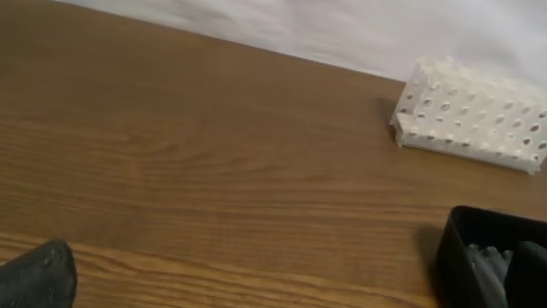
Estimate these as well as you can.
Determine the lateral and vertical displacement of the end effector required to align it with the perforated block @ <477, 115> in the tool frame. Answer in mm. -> The gripper should go 186 mm right and 154 mm down.
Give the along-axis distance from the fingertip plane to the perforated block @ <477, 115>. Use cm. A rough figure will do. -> About 37 cm, forward only.
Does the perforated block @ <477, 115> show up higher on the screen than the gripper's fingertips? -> Yes.
